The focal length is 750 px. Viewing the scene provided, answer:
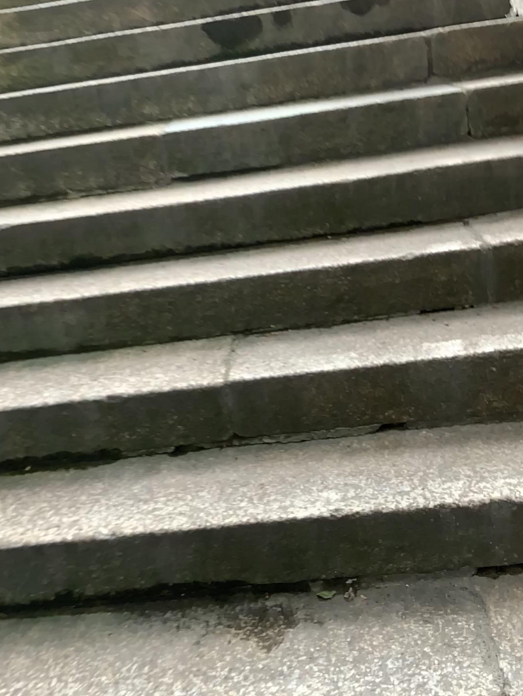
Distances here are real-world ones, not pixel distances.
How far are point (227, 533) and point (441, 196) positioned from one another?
1.27 m

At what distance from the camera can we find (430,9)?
3113 mm

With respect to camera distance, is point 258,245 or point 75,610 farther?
point 258,245

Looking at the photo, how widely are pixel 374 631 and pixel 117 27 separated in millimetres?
2940

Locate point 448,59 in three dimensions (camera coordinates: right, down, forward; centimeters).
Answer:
(70, -108, 278)

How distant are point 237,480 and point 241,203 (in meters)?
0.96

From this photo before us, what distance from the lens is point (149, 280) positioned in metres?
2.21

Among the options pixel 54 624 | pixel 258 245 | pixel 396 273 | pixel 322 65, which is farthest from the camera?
pixel 322 65

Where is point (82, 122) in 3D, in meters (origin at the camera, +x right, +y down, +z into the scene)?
(-0.70, -0.89, 2.94)

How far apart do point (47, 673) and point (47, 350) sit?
37.5 inches

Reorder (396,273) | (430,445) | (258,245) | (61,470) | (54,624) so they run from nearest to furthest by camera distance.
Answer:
(54,624) → (430,445) → (61,470) → (396,273) → (258,245)

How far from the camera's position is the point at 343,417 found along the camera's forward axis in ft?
6.02

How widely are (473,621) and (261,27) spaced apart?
8.77 ft

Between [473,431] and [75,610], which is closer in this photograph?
[75,610]

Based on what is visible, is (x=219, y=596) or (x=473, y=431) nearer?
(x=219, y=596)

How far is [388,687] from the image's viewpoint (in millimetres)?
1358

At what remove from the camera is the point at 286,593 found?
1.63m

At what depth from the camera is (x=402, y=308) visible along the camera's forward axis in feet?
6.78

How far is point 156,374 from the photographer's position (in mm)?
1989

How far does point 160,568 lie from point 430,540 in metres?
0.58

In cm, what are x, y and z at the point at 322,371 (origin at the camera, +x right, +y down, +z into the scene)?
(15, 6, 183)

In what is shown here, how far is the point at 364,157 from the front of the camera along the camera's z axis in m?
2.51

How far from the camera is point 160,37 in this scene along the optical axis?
3.30 metres
